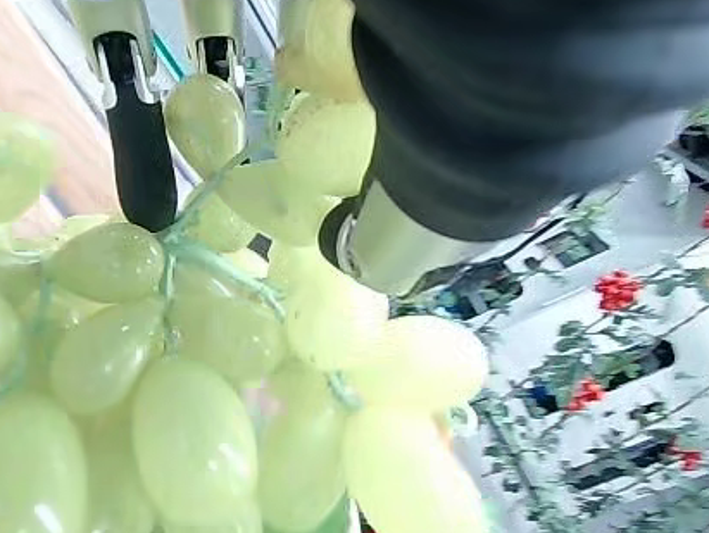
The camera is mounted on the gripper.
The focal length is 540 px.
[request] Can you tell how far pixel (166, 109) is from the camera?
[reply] roughly 132mm
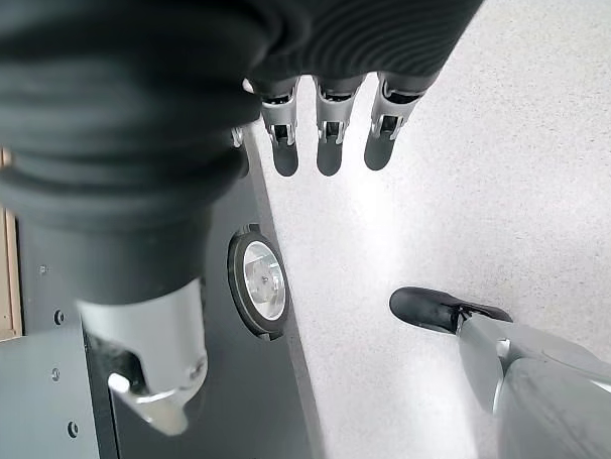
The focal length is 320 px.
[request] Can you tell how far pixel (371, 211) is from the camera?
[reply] roughly 611mm
